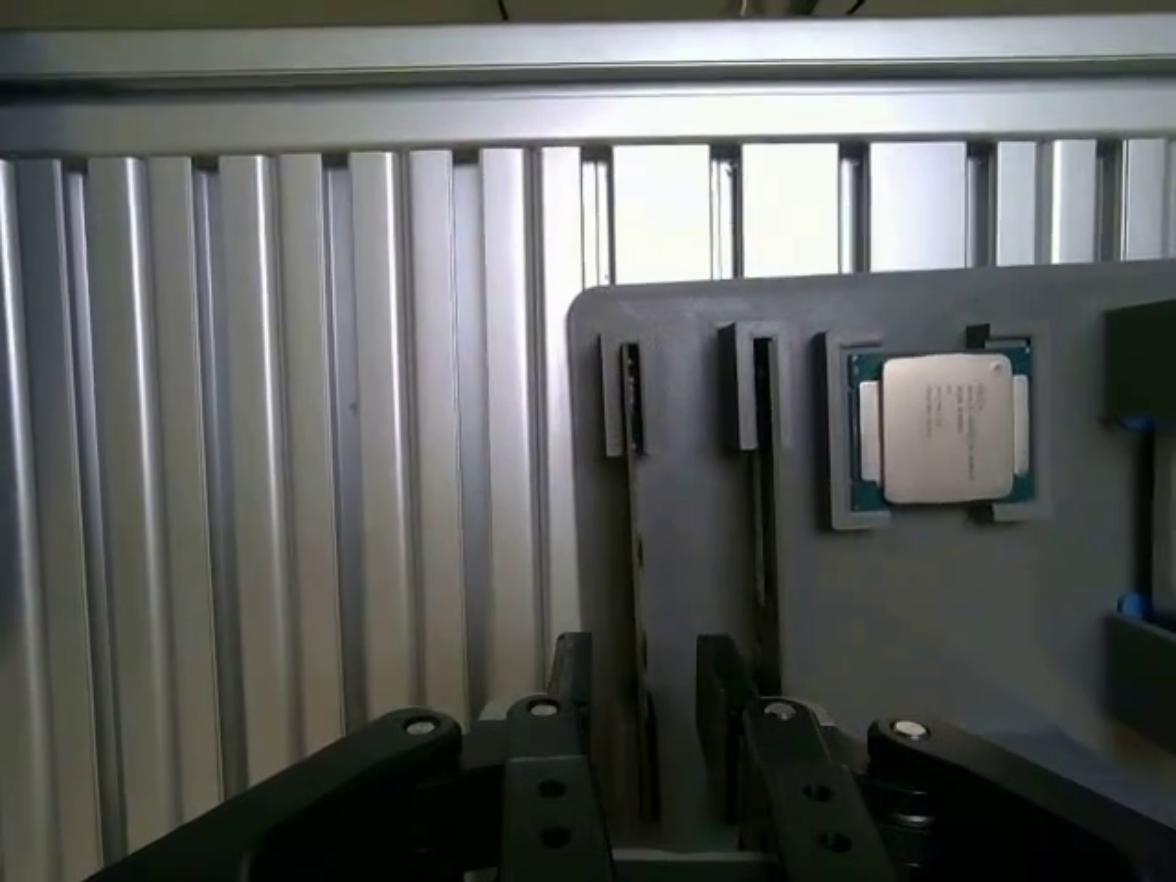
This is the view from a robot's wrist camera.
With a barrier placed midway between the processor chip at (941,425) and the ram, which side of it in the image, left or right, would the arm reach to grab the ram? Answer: Left
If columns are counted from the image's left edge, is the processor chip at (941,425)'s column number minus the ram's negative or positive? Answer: Positive
